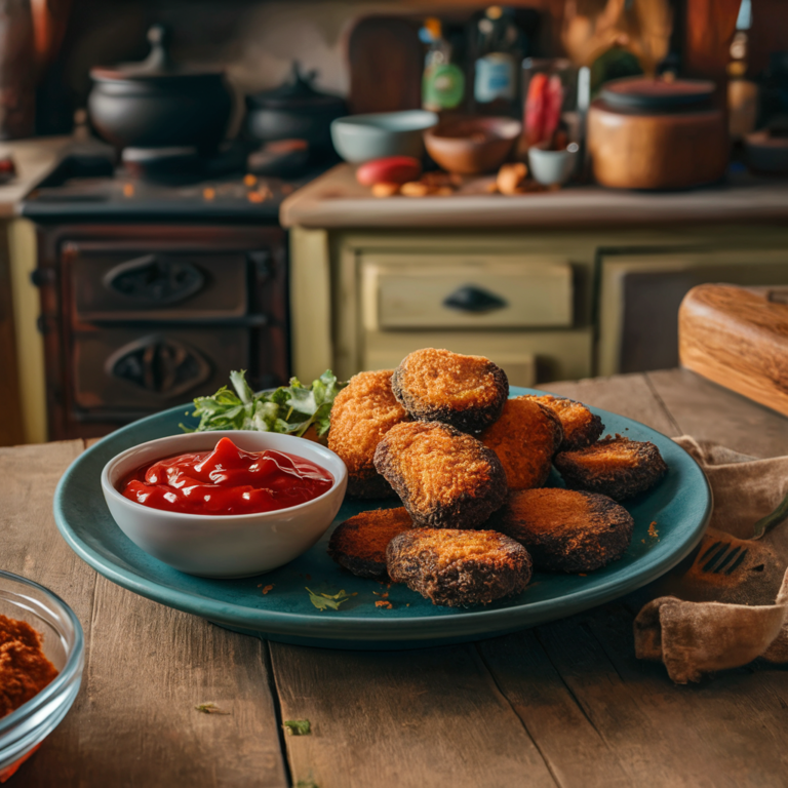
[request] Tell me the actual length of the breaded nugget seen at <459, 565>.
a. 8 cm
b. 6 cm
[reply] b
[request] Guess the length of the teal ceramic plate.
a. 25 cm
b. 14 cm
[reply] a
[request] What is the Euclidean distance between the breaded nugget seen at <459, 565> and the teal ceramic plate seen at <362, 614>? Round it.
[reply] 4 cm
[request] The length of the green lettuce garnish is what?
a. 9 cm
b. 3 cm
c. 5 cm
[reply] a
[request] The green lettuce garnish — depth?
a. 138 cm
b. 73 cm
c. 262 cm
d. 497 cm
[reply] b
